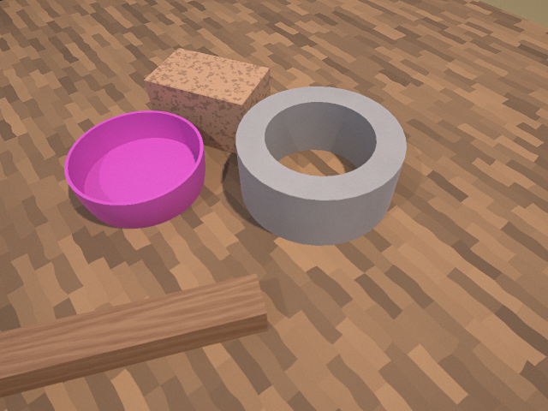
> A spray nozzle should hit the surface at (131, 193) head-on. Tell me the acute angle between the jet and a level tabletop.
About 90°
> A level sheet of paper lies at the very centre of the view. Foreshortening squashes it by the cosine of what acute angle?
About 39°
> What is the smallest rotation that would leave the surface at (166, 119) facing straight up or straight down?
About 88°
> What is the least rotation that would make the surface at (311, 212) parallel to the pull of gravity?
About 0°
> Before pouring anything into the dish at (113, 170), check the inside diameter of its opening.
About 9 cm
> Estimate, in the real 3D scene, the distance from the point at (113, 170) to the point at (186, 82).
About 9 cm
